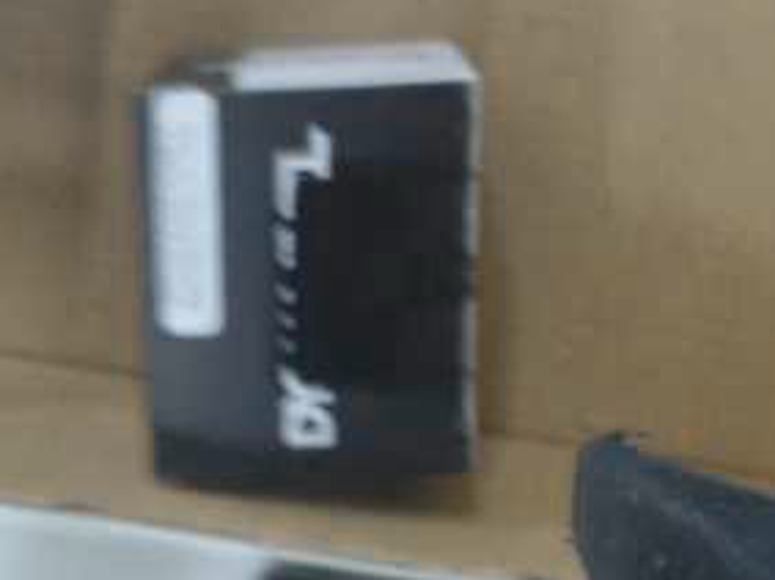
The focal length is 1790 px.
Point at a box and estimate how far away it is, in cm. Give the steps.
Location: (311, 270)
Edges: (144, 269), (476, 269)
Size in pixels = 476 − 144 = 332 px
True size ≈ 4.6 cm
Depth = focal length × true size / size in pixels = 1790 × 4.6 / 332 = 24.8 cm
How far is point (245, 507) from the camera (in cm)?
25.7
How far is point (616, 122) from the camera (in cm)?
29.1
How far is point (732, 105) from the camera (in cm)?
28.9
